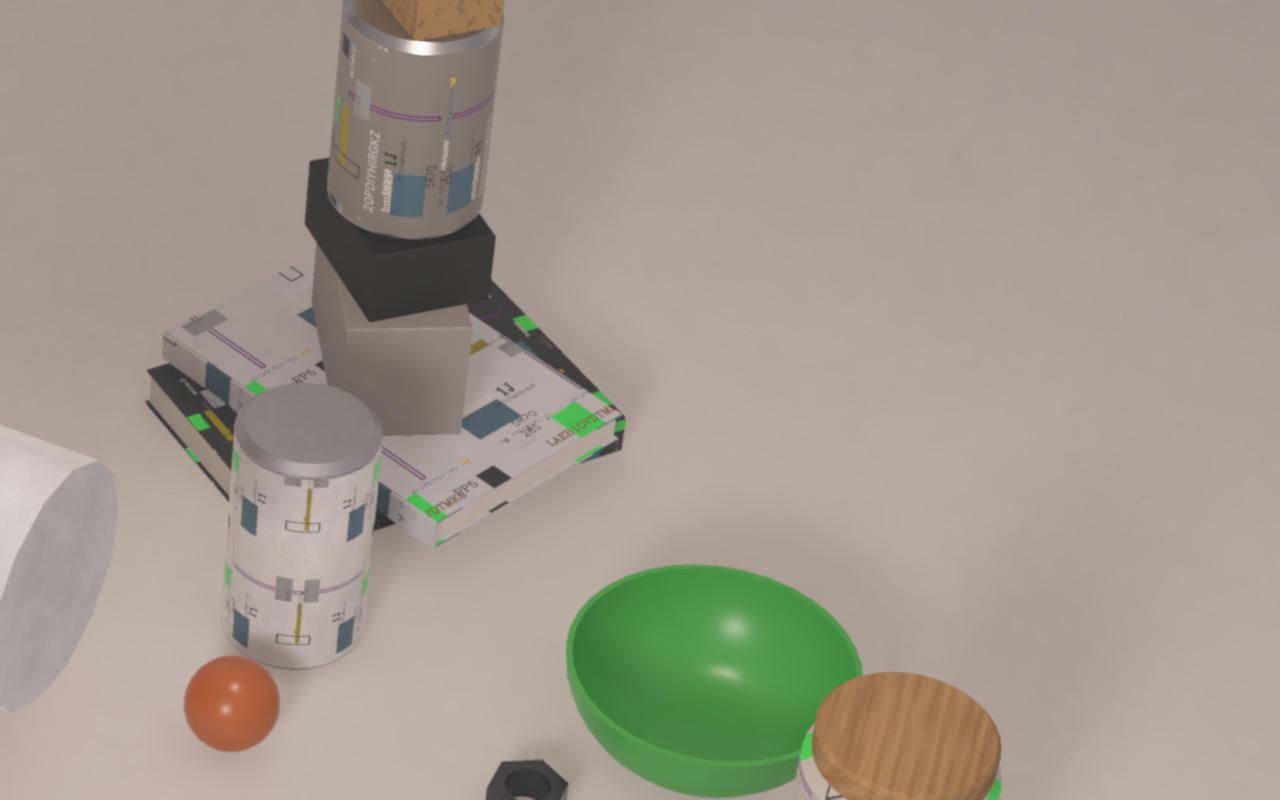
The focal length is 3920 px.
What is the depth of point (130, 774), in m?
1.730
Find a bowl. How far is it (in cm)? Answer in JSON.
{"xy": [705, 676], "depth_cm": 181.7}
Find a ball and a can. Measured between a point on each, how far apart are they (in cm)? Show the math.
Ball: at (231, 703), depth ≈ 172.1 cm
Can: at (410, 124), depth ≈ 178.4 cm
Offset in the image plane ≈ 26.9 cm
Depth offset = 178.4 - 172.1 = 6.3 cm
Total distance = √(offset in the image plane² + depth offset²) = √(26.9² + 6.3²) = 27.6 cm
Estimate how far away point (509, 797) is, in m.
1.722
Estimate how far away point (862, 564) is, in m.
1.904
